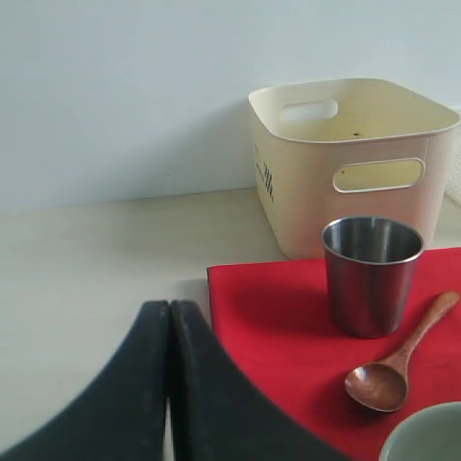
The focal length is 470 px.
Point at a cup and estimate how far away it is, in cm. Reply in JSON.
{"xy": [373, 252], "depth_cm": 39.6}
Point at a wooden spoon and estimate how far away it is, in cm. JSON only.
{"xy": [378, 384], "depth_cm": 32.6}
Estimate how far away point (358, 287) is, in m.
0.36
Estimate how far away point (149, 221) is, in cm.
62.6
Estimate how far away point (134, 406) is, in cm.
7.1
